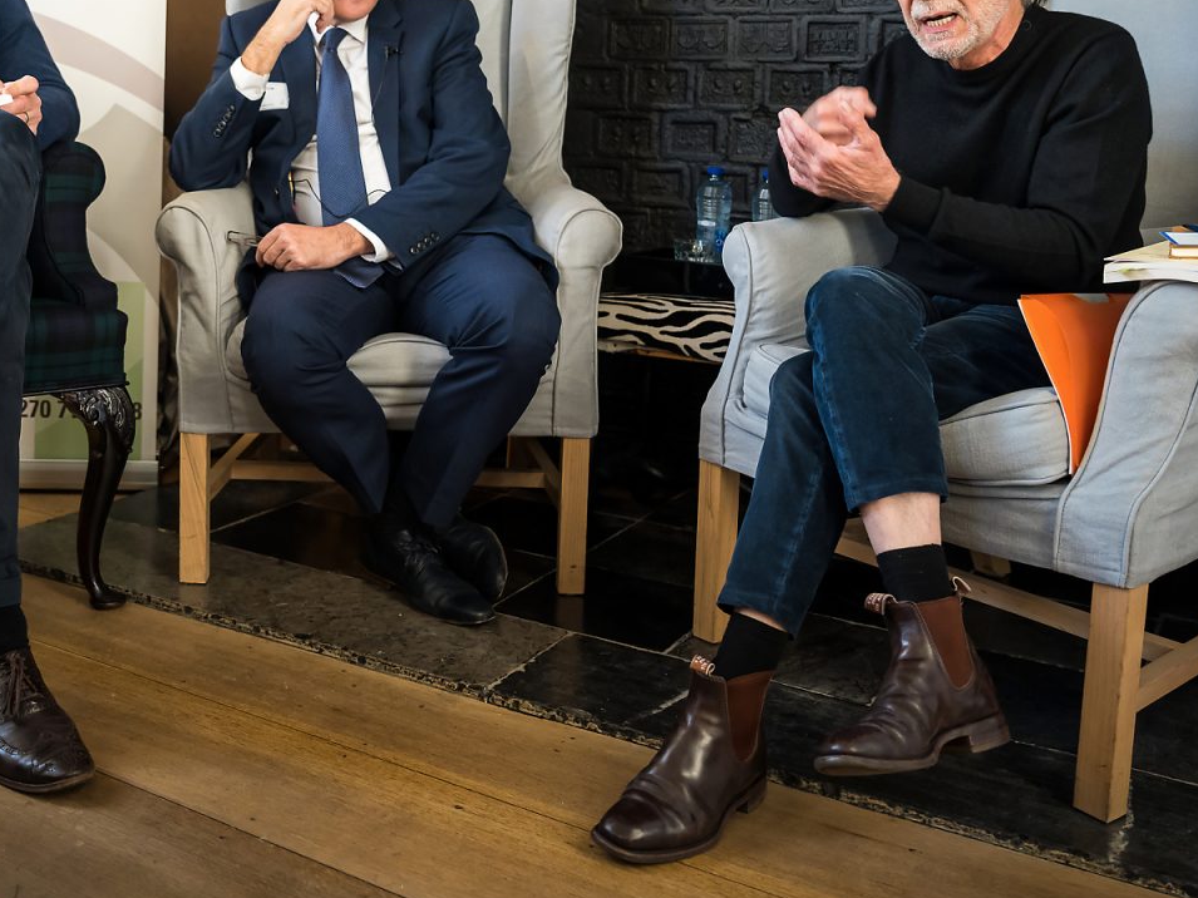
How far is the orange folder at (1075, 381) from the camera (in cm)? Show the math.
Opposite edges: (1069, 293), (1073, 472)
True span ~ 21.0 cm
Span in pixels = sqrt((1073 - 1069)**2 + (472 - 293)**2) = 179 px
Focal length ~ 1370 px
Depth = focal length * true span / span in pixels = 1370 * 21.0 / 179 = 160.7 cm
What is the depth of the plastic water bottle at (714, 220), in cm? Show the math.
Opposite edges: (718, 165), (711, 263)
True span ~ 20.6 cm
Span in pixels = sqrt((718 - 711)**2 + (263 - 165)**2) = 98 px
Depth = focal length * true span / span in pixels = 1370 * 20.6 / 98 = 288.0 cm
